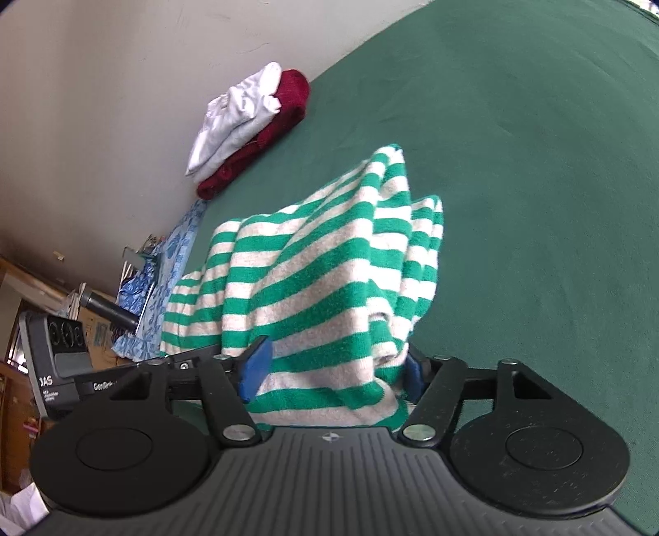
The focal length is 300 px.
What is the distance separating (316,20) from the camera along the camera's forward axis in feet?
1.326

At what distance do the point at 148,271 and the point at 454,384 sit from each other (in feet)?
3.139

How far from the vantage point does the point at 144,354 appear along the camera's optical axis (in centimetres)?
60.2

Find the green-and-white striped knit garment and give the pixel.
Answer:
(312, 289)

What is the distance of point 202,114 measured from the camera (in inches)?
23.11

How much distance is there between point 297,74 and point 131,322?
756mm

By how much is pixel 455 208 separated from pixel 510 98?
4.38 inches

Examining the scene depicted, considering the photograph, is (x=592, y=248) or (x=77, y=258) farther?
(x=77, y=258)

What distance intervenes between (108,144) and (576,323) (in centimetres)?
99.0

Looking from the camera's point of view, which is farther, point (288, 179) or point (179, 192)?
point (179, 192)

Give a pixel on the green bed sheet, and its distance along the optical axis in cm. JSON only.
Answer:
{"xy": [536, 186], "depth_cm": 15.0}

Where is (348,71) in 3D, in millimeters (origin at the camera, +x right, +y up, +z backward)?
(26, 316, -411)

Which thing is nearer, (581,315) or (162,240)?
(581,315)

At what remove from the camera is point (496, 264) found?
0.507 feet

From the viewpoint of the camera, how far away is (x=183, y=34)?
40.8 cm

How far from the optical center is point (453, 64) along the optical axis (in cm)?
24.5

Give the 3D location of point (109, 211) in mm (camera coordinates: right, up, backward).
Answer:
(-823, 219, -894)

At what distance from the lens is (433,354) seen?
16.2 cm

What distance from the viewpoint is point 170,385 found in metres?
0.076
